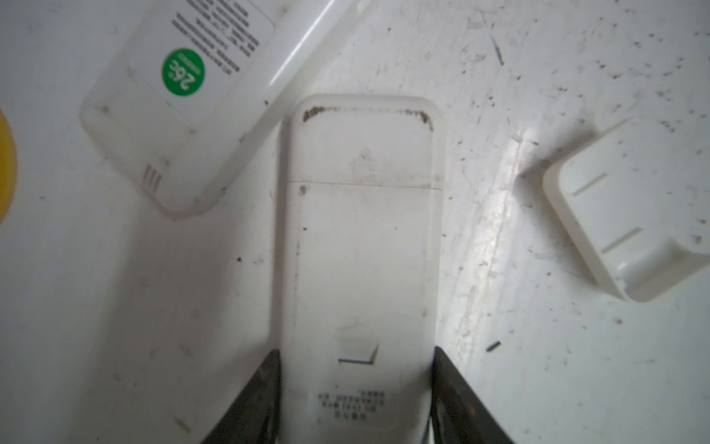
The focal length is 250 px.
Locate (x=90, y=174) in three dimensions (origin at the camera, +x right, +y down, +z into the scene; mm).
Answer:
(-108, -16, 102)

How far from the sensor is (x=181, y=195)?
0.283 ft

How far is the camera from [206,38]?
3.27 inches

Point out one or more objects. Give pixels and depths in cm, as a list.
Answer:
- closed remote [361, 250]: 8.3 cm

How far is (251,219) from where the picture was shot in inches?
3.94

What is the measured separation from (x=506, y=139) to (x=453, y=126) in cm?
2.1

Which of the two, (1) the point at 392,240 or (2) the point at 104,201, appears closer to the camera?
(1) the point at 392,240

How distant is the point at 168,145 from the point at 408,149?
0.080m

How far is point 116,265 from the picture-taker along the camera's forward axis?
0.335ft

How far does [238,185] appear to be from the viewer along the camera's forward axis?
0.100 m

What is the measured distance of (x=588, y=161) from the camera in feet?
0.305

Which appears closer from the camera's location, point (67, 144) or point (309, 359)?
point (309, 359)

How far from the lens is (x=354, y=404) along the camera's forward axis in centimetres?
8.2

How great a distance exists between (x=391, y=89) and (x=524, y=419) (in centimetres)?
13.1

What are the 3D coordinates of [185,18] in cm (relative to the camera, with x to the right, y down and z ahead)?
(-5.6, -6.2, 8.3)

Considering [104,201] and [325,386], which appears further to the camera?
[104,201]

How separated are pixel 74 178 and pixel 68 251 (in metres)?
0.029

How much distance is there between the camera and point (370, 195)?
8.3 centimetres
